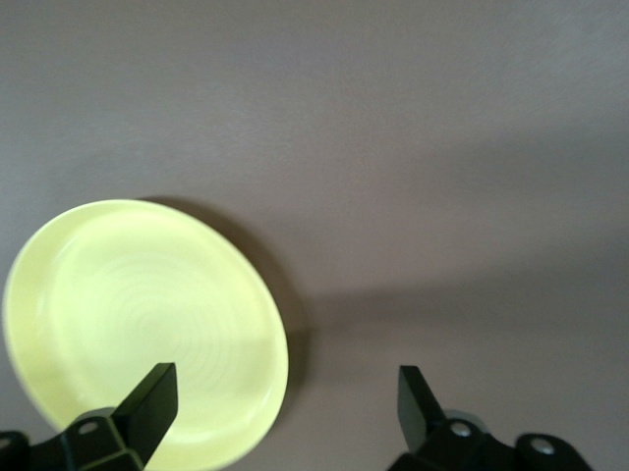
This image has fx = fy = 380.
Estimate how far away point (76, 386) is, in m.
0.260
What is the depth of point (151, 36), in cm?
20.6
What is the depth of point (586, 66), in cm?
18.1
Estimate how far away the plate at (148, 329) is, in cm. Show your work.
Physical span: about 18.2 cm
Opposite edges: (8, 276), (285, 388)
Span in pixels = sqrt((285 - 8)^2 + (388 - 276)^2) = 299 px
Depth = focal length * physical span / span in pixels = 380 * 18.2 / 299 = 23.1 cm
